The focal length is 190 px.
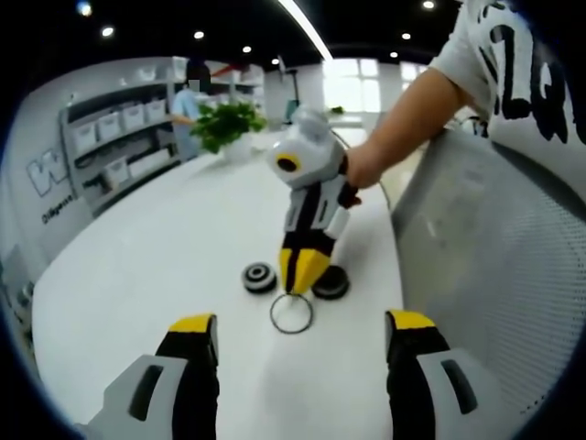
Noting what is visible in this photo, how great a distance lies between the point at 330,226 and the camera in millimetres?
190

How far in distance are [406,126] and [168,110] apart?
2712 mm

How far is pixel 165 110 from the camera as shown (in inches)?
65.36

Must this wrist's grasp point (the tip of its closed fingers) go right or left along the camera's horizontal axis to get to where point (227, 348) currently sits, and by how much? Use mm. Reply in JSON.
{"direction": "left", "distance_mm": 76}

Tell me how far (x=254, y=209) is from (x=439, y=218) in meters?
0.351

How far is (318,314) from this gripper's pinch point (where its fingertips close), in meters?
0.086

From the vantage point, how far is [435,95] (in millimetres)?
175

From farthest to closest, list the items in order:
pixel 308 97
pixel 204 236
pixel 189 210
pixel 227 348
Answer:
pixel 308 97 > pixel 189 210 > pixel 204 236 > pixel 227 348

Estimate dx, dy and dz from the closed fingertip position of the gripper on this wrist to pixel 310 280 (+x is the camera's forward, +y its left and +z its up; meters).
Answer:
(0.076, -0.009, 0.003)

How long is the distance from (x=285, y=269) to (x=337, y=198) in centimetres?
9.4

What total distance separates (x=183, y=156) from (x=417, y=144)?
2.310 metres

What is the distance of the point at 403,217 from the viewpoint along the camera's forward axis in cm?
32.2

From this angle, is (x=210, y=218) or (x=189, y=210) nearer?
(x=210, y=218)

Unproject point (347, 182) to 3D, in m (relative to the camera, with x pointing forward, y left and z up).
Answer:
(0.202, -0.053, 0.046)

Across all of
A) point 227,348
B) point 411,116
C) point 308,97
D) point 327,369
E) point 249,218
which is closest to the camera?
point 327,369

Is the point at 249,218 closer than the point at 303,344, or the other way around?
the point at 303,344

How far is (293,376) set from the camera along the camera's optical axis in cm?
13.6

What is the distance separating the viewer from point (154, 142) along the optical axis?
2086mm

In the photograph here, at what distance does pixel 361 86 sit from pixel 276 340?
5.455 m

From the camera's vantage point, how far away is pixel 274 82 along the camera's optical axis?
165.02 inches

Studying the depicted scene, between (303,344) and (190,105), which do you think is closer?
(303,344)

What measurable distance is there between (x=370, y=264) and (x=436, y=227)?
11.6cm

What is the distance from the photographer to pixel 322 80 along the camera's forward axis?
4.051 m

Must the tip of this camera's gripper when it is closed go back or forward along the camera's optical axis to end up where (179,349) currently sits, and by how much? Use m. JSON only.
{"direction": "back", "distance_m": 0.056}

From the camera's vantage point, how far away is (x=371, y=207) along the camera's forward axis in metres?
0.370

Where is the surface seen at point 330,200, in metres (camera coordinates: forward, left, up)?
(0.200, -0.034, 0.026)

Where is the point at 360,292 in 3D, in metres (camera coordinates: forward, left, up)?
(0.209, -0.072, -0.078)
